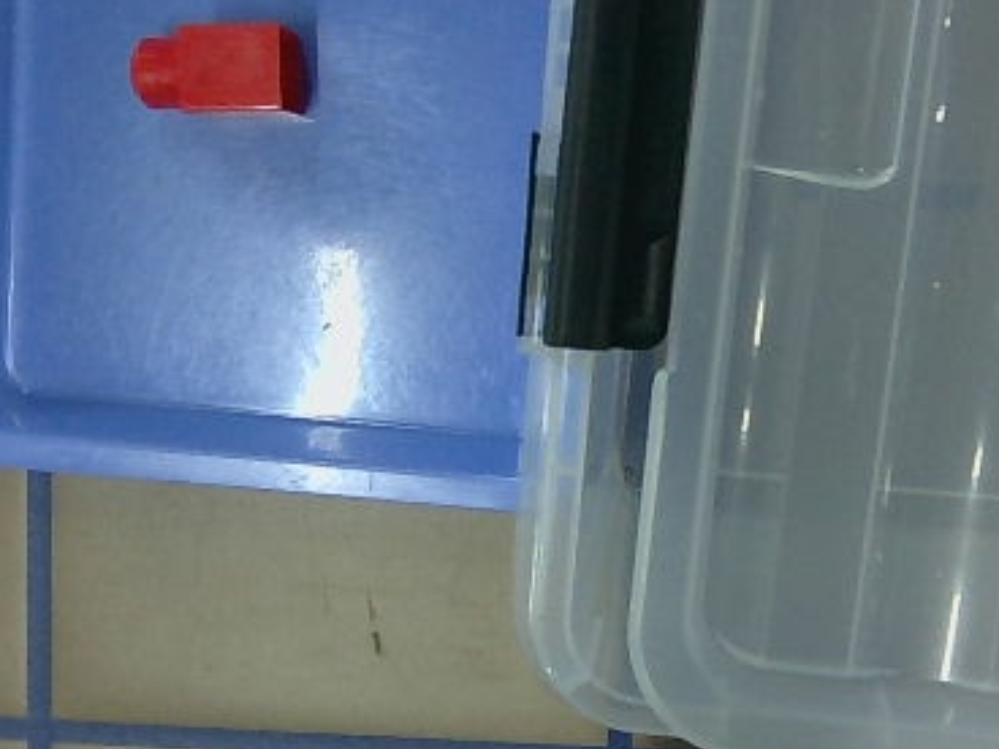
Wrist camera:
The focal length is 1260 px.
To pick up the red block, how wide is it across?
About 1.3 inches.
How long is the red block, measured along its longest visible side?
Approximately 2.5 inches.
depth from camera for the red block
Its depth is about 18.0 inches.
